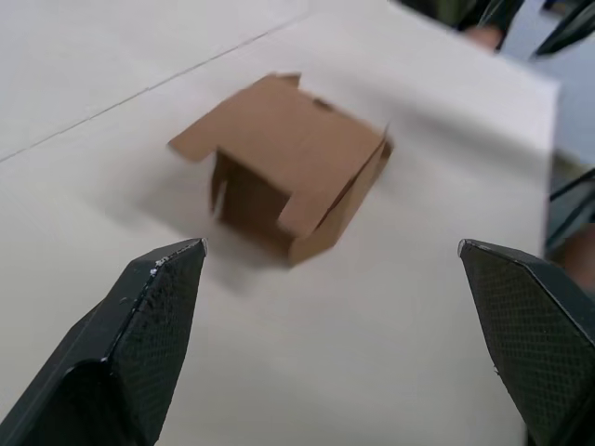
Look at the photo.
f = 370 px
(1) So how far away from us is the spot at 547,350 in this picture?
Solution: 6.5 centimetres
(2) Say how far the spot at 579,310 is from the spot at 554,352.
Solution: 0.9 centimetres
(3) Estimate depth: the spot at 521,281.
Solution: 7.4 centimetres
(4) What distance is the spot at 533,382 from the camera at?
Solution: 6.9 centimetres
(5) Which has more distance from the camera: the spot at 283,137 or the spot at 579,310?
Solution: the spot at 283,137
